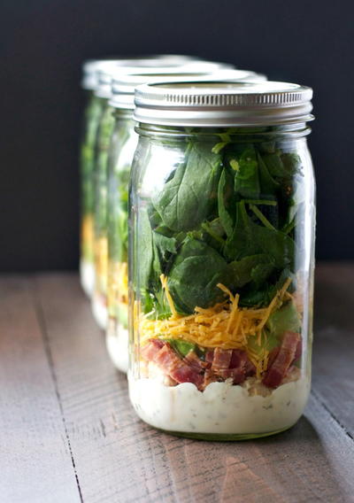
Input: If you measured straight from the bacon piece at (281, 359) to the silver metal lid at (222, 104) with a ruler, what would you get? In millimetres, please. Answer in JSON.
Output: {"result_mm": 138}
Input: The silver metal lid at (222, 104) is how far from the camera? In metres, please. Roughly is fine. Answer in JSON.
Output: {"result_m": 0.73}
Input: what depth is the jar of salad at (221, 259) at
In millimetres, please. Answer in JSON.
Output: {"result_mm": 752}
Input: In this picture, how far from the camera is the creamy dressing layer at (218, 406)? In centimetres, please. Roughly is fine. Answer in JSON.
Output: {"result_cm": 77}
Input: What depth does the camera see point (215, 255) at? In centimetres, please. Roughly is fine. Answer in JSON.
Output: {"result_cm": 75}
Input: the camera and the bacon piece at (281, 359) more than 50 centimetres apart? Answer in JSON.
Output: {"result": true}
